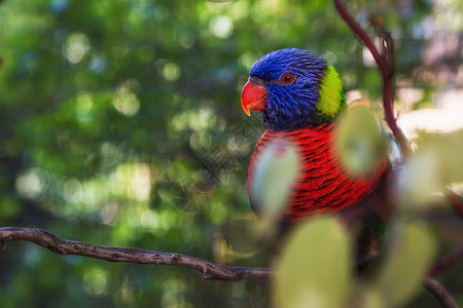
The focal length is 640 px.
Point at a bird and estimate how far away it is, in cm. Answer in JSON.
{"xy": [311, 132], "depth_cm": 32.5}
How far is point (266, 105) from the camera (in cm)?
34.5
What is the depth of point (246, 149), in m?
0.432
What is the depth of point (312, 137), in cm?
32.0
